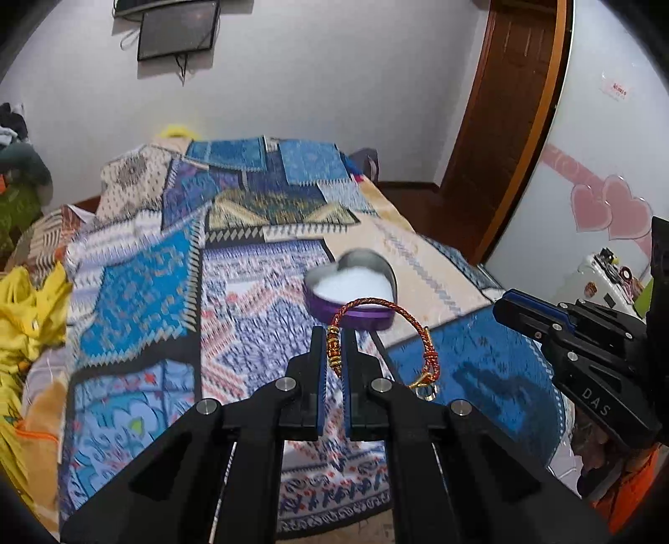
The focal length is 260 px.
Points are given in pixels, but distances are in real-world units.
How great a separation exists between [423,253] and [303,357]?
0.31 meters

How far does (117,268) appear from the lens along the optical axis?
1.159 ft

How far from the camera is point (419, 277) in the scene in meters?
0.32

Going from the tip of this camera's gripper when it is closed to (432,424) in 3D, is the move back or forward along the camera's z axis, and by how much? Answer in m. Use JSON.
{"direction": "back", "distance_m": 0.068}

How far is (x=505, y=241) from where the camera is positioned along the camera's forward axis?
109.4cm

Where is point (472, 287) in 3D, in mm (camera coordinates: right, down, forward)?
(186, 23, 313)

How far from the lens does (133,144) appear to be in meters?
0.95

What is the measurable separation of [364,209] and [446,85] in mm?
1735

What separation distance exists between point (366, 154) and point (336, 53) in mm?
681

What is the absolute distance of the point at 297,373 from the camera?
0.09 m

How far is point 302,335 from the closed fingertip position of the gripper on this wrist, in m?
0.12

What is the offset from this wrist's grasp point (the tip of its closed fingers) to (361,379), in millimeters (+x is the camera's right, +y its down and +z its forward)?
(10, 3, -47)

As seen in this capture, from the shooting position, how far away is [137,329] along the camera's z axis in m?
0.21

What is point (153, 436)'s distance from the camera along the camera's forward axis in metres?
0.12

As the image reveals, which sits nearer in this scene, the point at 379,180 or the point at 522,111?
the point at 522,111

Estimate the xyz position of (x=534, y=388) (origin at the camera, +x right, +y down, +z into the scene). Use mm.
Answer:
(213, 127, 191)

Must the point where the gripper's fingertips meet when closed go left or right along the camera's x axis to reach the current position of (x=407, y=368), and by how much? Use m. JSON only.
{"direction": "right", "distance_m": 0.068}

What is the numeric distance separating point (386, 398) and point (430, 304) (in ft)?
0.75

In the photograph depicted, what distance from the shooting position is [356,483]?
0.447ft

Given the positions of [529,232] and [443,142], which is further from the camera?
[443,142]

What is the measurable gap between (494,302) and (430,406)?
28.3cm

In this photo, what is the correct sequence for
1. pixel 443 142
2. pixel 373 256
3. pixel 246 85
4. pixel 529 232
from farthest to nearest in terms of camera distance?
pixel 443 142
pixel 246 85
pixel 529 232
pixel 373 256

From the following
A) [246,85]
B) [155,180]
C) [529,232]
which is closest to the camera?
[155,180]

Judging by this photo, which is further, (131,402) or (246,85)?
(246,85)

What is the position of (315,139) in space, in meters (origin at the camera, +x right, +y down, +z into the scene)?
(-0.126, -0.824, 1.482)

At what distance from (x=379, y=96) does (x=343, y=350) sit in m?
1.79

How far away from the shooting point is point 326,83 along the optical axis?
1227 mm
